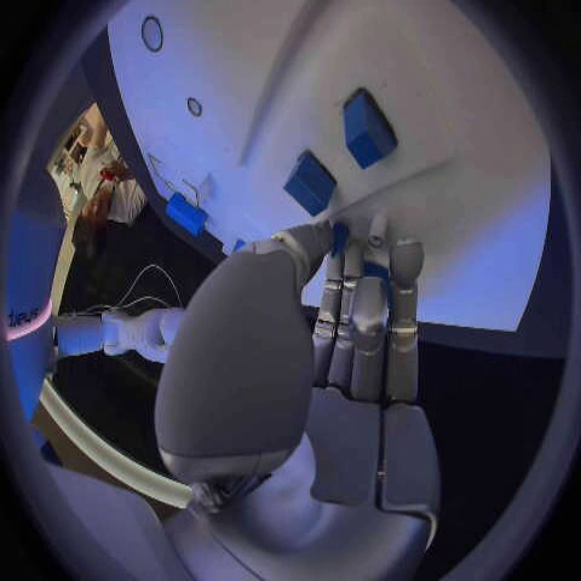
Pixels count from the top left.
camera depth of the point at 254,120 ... 6.8 cm.
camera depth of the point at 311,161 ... 7.2 cm.
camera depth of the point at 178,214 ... 19.1 cm.
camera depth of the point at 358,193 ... 7.7 cm.
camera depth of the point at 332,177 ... 7.7 cm.
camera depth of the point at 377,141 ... 4.1 cm.
